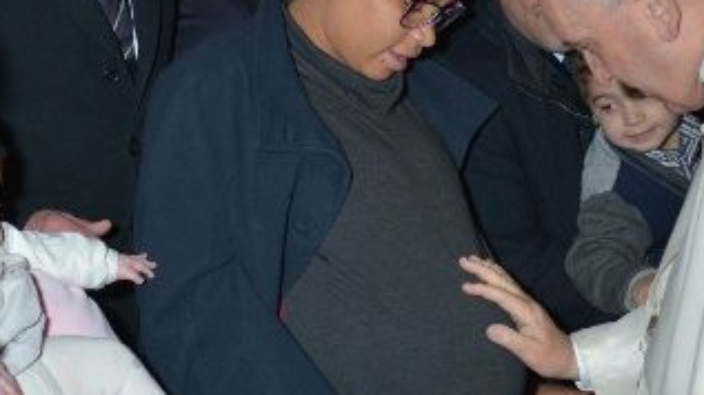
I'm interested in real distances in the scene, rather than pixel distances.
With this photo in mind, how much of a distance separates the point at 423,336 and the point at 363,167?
13.6 inches

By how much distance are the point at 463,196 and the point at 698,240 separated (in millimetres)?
880

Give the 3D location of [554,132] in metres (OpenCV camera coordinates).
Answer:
(0.51, -0.17, 3.95)

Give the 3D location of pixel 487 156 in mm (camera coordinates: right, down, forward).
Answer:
(323, -99, 3754)

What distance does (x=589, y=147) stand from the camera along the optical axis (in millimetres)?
3949

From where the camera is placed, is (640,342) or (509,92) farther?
(509,92)

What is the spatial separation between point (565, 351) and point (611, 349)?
0.10 metres

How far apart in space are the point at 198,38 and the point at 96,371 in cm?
132

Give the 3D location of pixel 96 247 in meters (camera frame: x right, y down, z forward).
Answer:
(-0.50, 0.10, 3.07)

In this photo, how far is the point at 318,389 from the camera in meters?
2.84

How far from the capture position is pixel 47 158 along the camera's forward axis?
358 centimetres

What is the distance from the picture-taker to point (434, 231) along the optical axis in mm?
3093

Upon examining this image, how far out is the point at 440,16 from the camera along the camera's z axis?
3.18 metres

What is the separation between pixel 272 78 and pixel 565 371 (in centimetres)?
82

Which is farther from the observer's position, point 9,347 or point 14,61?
point 14,61

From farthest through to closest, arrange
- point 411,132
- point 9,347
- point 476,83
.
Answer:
point 476,83, point 411,132, point 9,347

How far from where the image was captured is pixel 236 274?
2.89m

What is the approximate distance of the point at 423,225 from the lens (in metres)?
3.08

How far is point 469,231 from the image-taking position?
3183 millimetres

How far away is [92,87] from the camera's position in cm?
359

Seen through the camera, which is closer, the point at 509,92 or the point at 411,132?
the point at 411,132

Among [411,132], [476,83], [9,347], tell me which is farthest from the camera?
[476,83]

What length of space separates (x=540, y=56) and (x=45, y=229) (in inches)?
59.8
